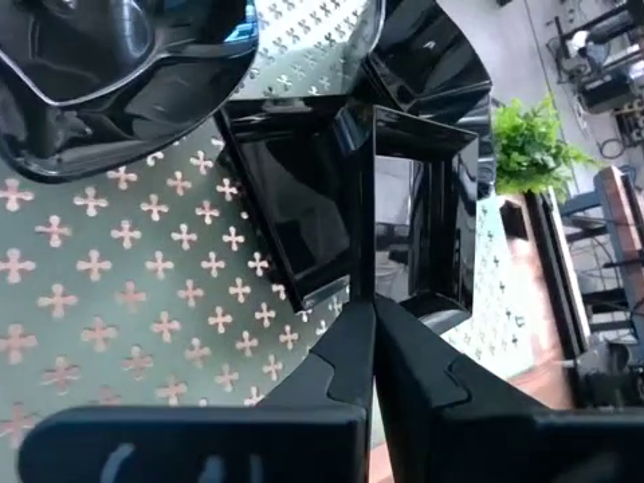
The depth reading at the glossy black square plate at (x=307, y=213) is 15 cm.
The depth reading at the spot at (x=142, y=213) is 12 cm.
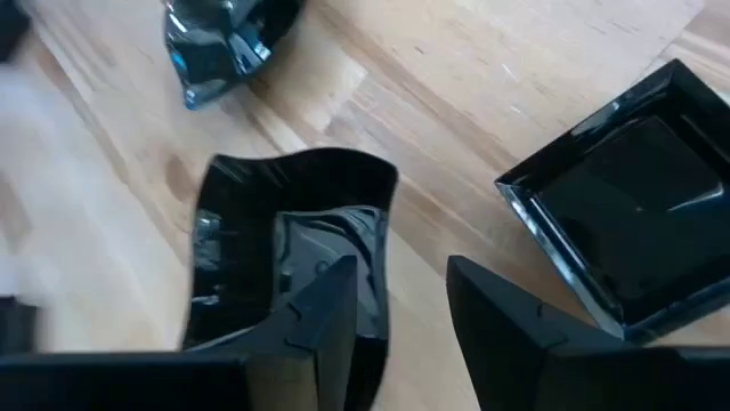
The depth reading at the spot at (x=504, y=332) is 7 cm.
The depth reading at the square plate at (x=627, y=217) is 11 cm.
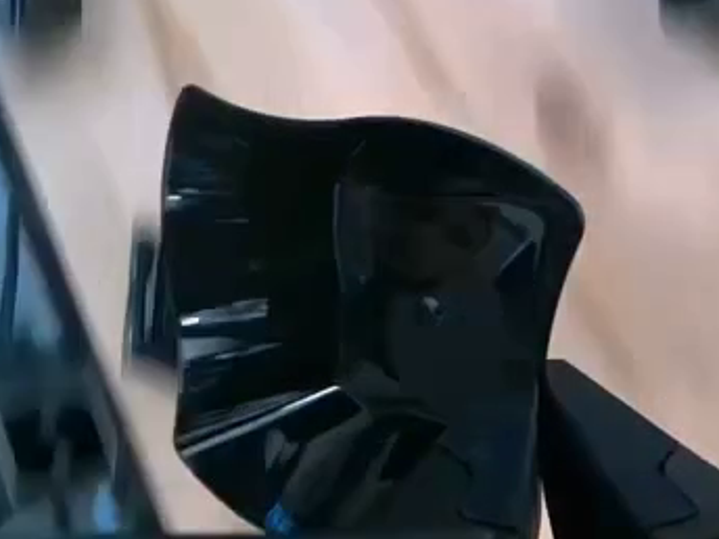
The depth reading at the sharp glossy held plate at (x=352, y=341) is 13 cm.
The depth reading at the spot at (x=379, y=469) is 12 cm.
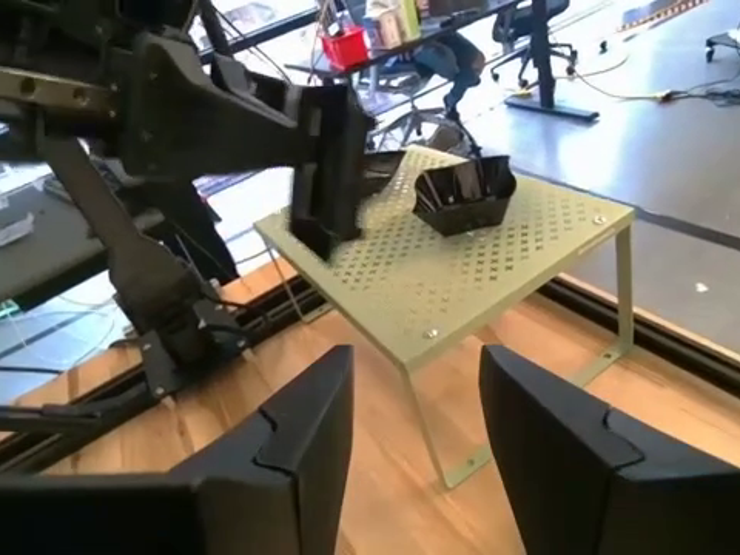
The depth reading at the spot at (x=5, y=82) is 17 cm.
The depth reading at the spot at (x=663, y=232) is 196 cm.
